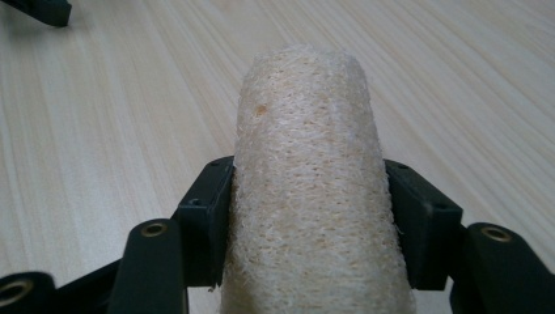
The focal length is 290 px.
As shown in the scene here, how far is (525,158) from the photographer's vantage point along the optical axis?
0.506ft

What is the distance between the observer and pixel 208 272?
67mm

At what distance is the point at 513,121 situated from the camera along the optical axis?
0.166 metres

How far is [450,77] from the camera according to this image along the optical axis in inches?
7.12

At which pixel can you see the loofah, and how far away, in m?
(306, 190), 0.061 m

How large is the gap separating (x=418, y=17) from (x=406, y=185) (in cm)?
18.7

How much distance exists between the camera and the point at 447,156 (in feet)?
0.511

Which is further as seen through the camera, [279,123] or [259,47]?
[259,47]

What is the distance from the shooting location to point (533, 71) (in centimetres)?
18.2

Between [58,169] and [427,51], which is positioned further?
[427,51]

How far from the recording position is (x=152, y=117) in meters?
0.171

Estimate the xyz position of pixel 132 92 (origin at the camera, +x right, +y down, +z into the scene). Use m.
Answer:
(-0.092, -0.041, 0.180)

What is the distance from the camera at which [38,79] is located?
18.7 cm

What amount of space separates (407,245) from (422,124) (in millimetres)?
117

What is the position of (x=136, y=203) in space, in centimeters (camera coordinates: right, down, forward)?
(-7.2, 2.4, 14.6)

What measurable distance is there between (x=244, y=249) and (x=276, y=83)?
4.1cm

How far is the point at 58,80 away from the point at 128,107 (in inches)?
2.28

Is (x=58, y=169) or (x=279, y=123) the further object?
(x=58, y=169)
